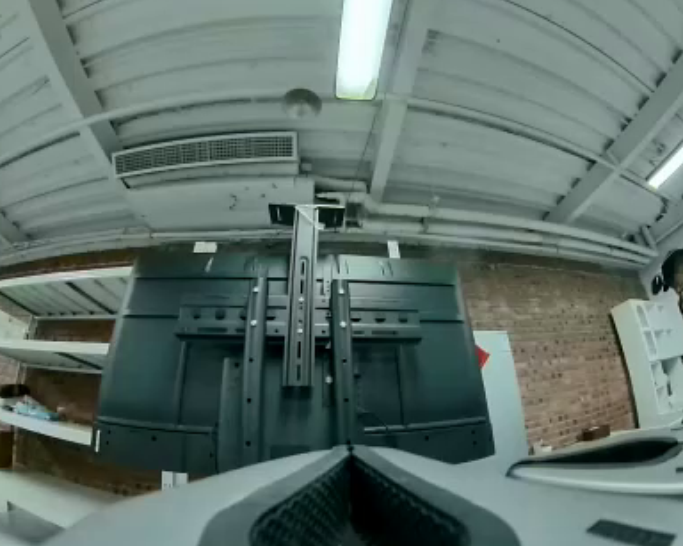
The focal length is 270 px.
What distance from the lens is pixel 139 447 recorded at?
19.64 inches

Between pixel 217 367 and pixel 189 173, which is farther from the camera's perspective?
pixel 189 173

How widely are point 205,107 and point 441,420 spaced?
6.770ft

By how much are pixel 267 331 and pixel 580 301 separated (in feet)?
9.786

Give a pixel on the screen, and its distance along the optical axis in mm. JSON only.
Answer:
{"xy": [169, 374], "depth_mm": 624}

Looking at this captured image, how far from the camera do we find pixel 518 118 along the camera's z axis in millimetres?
1577

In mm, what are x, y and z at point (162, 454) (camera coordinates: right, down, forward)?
(-453, 437, 502)

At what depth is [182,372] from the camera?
2.073ft

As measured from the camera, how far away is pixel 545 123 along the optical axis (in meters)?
1.576

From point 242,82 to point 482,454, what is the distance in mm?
2060

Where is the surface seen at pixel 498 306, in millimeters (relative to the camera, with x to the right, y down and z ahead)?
(1273, 246, 1970)

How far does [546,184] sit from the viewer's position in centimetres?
203.8

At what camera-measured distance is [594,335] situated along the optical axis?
6.415 ft

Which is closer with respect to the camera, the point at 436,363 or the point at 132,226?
the point at 436,363

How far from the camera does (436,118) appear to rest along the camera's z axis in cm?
165.5

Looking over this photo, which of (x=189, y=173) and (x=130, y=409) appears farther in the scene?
(x=189, y=173)

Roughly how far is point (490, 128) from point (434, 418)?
1946 millimetres

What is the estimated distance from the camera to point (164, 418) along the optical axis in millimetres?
557
